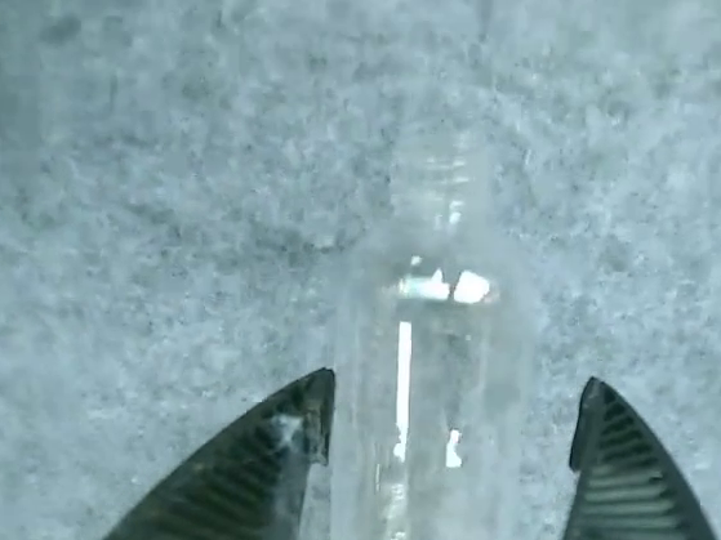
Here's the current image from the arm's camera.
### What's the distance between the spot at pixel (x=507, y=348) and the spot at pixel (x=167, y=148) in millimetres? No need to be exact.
93 millimeters.

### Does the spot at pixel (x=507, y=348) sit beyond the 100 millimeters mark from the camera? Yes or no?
Yes.

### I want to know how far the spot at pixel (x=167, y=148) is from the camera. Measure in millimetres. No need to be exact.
133 millimeters.

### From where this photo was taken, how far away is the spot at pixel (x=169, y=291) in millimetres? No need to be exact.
141 millimeters.

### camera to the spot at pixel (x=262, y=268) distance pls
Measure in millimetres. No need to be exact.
140 millimeters.

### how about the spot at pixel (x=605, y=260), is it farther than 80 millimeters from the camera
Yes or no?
Yes.

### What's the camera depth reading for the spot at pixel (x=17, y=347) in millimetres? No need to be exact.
142 millimeters.

